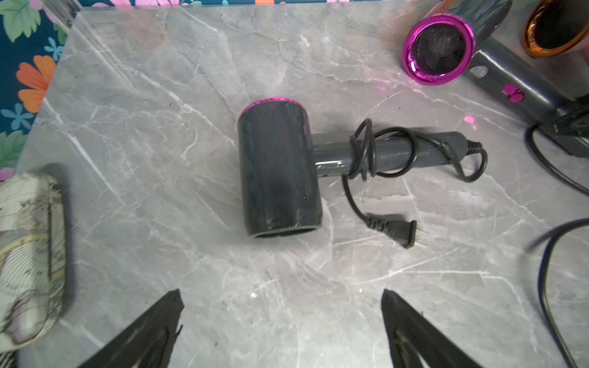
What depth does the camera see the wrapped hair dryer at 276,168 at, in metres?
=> The depth is 0.176 metres.
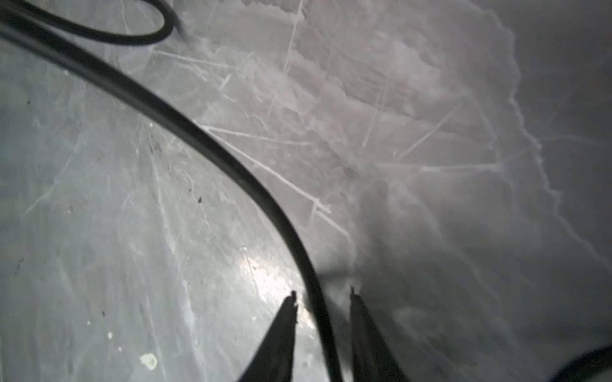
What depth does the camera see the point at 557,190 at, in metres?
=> The depth is 0.079 metres.
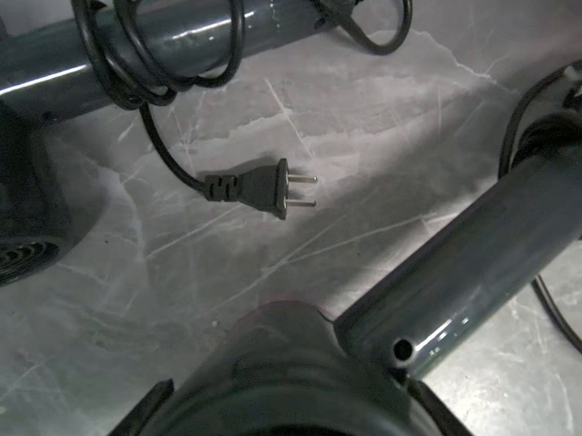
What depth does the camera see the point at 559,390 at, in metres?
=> The depth is 0.150 metres.
